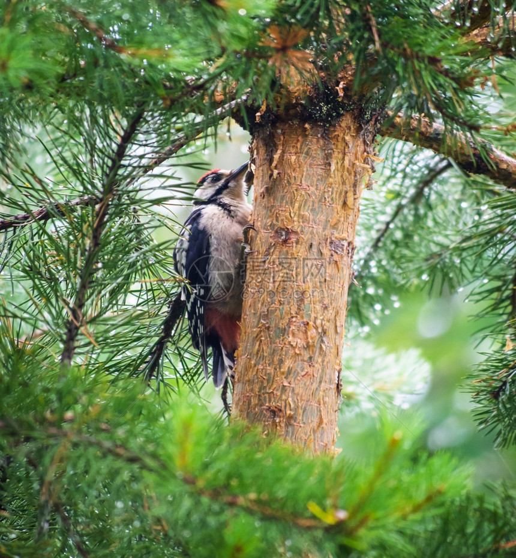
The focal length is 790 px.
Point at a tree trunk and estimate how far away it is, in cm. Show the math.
Pixel: (300, 275)
Edge pixels: (283, 436), (314, 124)
Apparent size = √((314 - 283)² + (436 - 124)²) = 314 px
Actual size ≈ 23.9 cm
Depth = focal length · actual size / apparent size = 790 · 23.9 / 314 = 60.1 cm
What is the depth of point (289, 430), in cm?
57.0
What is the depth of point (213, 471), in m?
0.439
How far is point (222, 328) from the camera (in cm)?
82.2
